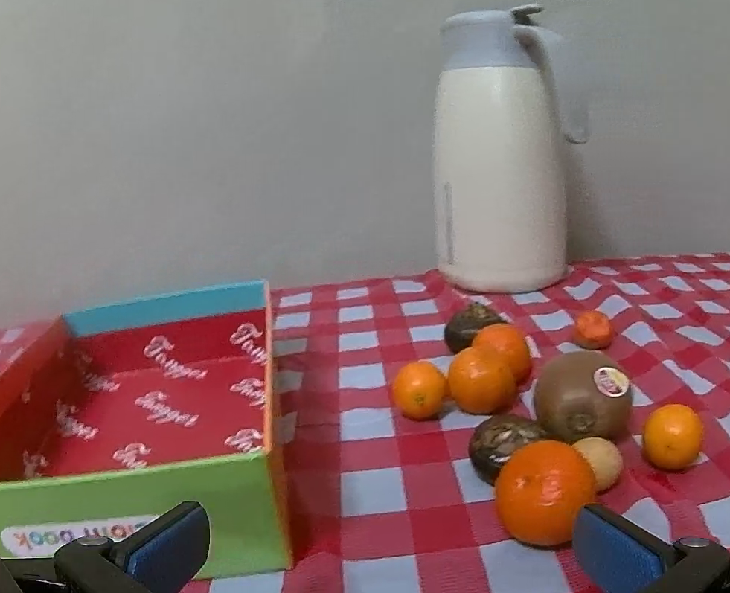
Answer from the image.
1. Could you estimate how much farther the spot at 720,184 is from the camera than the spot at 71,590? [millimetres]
~517 mm
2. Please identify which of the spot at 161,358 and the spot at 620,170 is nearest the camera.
The spot at 161,358
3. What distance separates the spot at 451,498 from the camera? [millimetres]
~232 mm
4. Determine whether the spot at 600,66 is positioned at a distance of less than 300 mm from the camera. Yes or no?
No
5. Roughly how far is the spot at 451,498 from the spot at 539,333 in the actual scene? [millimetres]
~201 mm
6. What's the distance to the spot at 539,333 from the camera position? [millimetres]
~399 mm
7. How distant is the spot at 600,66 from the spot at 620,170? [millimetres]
~123 mm
